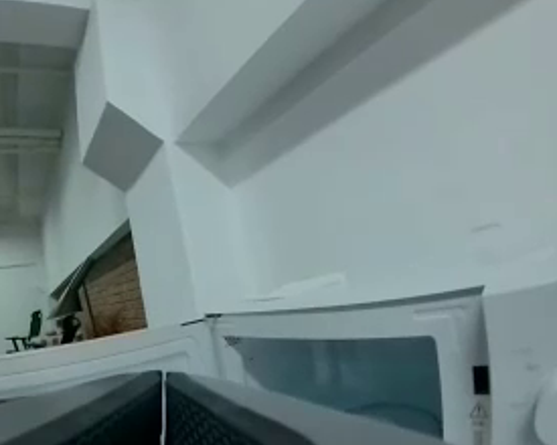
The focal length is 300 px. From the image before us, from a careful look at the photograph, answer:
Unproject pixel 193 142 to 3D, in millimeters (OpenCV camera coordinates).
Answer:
(-244, -242, 875)

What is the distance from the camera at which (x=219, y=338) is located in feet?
1.375

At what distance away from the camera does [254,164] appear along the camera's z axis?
0.849m

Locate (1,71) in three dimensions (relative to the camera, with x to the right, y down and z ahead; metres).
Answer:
(-2.157, -1.304, 1.655)

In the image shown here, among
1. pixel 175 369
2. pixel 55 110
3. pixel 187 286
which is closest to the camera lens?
pixel 175 369

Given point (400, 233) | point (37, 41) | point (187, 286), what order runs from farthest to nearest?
point (37, 41), point (187, 286), point (400, 233)

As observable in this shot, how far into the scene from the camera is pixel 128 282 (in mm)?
1739

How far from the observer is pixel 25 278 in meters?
3.959

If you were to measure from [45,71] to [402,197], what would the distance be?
111.20 inches

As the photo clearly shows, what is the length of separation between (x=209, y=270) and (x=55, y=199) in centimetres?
324.6

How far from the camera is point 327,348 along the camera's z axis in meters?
0.587

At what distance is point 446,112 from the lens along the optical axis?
51.9cm

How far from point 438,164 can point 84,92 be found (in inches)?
44.68

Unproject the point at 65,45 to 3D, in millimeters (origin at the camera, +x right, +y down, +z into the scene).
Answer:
(-829, -769, 956)

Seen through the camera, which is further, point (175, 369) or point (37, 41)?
point (37, 41)

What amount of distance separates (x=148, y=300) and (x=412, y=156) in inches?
34.91

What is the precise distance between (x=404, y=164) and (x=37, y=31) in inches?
51.76

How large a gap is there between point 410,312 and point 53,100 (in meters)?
3.267

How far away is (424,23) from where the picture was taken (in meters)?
0.515

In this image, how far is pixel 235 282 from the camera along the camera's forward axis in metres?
0.840

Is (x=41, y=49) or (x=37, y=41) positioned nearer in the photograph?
(x=37, y=41)

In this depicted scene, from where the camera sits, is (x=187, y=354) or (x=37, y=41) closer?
(x=187, y=354)

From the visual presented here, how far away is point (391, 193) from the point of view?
1.972ft
